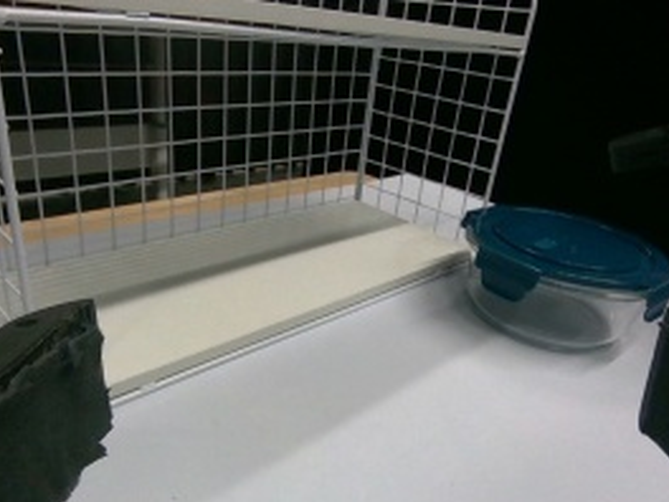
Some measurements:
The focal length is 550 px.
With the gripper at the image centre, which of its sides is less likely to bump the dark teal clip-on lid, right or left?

left

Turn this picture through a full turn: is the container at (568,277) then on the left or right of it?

right

